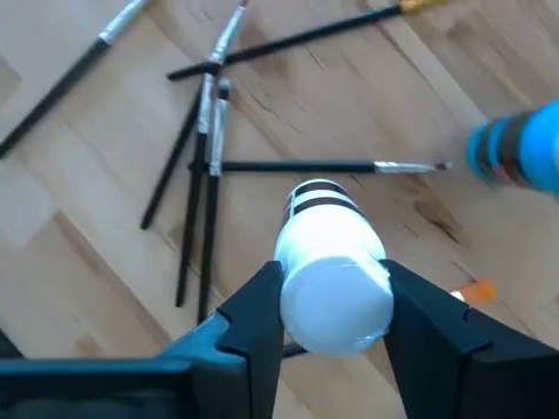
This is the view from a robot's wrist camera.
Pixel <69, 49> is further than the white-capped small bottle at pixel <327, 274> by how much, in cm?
14.0 centimeters

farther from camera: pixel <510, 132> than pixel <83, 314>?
no

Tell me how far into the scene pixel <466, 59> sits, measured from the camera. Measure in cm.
18.5 centimeters

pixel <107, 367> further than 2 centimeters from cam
yes

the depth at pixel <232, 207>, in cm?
21.9 centimeters

